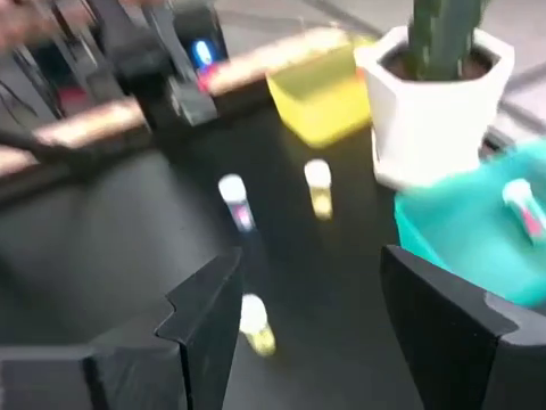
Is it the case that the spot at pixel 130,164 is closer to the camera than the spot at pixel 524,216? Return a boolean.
false

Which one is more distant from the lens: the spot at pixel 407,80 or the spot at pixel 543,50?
The spot at pixel 543,50 lies farther out.

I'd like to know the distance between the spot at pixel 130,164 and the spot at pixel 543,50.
Around 230.6 cm.

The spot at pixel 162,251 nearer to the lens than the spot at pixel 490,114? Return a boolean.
false

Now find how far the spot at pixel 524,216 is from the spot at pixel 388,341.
Roughly 18.9 cm.

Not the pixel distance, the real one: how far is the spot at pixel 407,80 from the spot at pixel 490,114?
That's roughly 8.9 cm.

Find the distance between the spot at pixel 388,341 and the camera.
About 31.9 cm.

